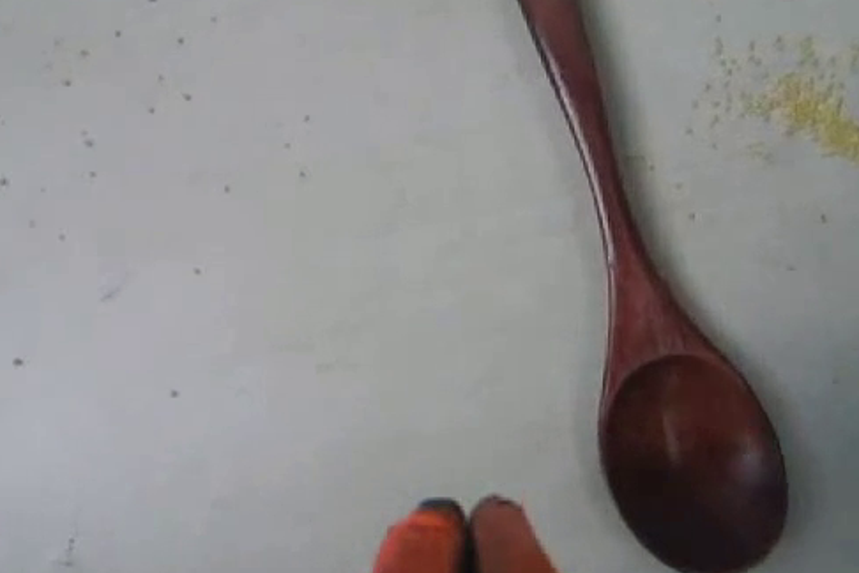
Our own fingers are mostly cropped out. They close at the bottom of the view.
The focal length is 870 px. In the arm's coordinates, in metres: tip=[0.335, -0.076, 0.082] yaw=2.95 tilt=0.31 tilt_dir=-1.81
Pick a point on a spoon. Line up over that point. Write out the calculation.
Spoon: at (690, 453)
Going straight down, the gripper lands at: (463, 442)
Offset right in the picture ≈ 0.052 m
Offset up in the picture ≈ 0.000 m
Picture right, in the arm's axes = (cos(yaw), sin(yaw)) = (cos(2.95), sin(2.95)) = (-0.982, 0.190)
Picture up, in the arm's axes = (-sin(yaw), cos(yaw)) = (-0.190, -0.982)
Move = offset right * picture right + offset up * picture up = 0.052 * (-0.982, 0.190) + 0.000 * (-0.190, -0.982) = (-0.051, 0.010) m
New position = tip + move = (0.335, -0.076) + (-0.051, 0.010) = (0.284, -0.066) m
Length of the move = sqrt((-0.051)^2 + 0.010^2) = 0.052 m
Lined up already (within 0.02 m)? 0.052 >= 0.02, so no
